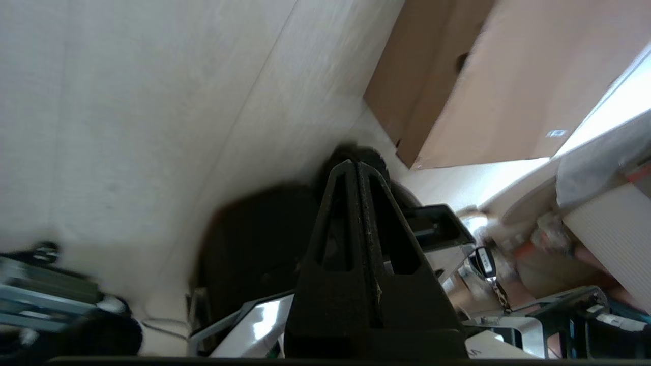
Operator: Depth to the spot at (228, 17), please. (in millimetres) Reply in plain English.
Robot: 347 mm, roughly.
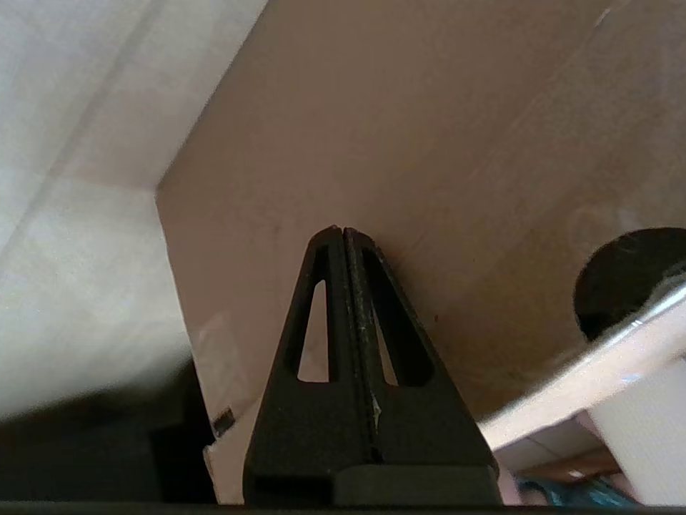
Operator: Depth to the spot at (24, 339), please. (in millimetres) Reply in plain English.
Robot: 280 mm, roughly.
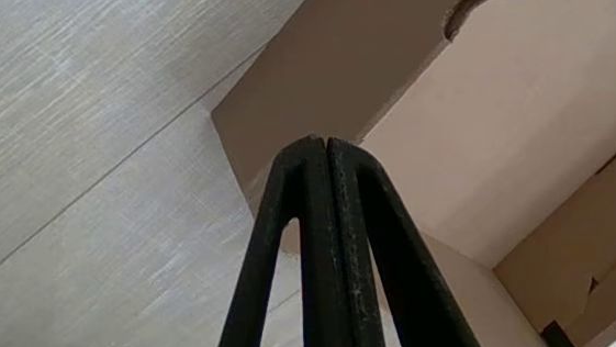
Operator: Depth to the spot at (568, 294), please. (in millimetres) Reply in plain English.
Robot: 548 mm, roughly.
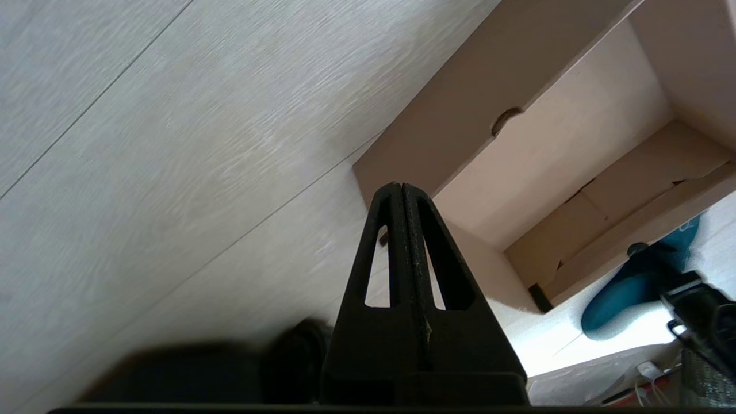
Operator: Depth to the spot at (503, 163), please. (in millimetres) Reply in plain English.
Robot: 445 mm, roughly.
